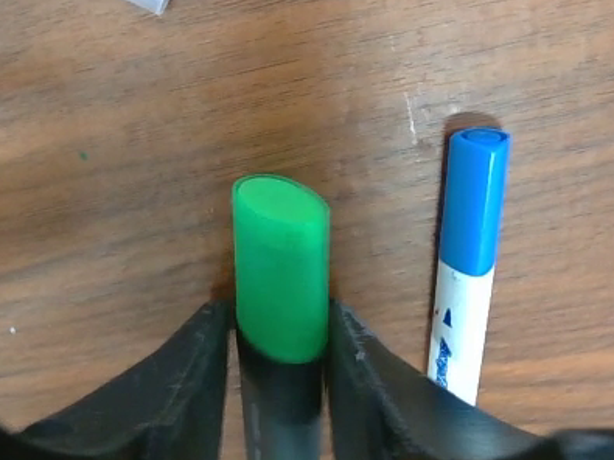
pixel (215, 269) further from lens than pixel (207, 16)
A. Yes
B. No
A

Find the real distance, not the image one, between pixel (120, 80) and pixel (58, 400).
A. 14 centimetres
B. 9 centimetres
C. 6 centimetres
B

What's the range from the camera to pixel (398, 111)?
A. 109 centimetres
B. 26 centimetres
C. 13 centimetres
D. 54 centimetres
C

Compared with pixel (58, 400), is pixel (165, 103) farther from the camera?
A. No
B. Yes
A

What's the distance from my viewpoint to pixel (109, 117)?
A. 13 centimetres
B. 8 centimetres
A

